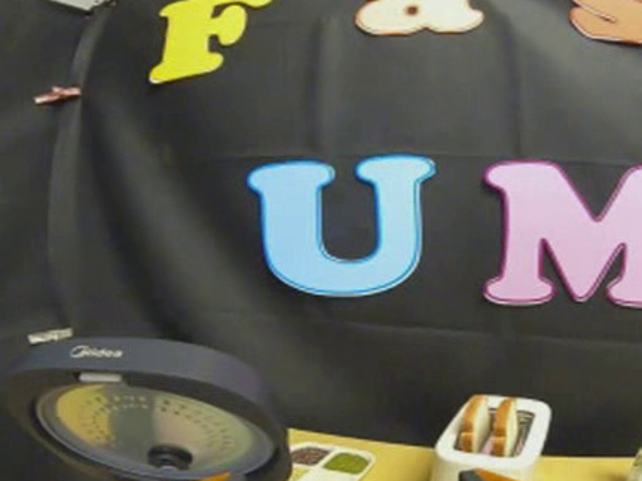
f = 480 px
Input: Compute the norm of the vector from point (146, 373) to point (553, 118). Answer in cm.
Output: 71.4 cm.
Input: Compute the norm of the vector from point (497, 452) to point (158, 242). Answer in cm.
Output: 77.9 cm.
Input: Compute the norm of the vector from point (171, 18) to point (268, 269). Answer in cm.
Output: 67.8 cm.
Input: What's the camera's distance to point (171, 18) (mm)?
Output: 921 mm.
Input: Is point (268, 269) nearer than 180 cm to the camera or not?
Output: Yes.
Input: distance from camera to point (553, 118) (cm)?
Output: 68.4 cm.
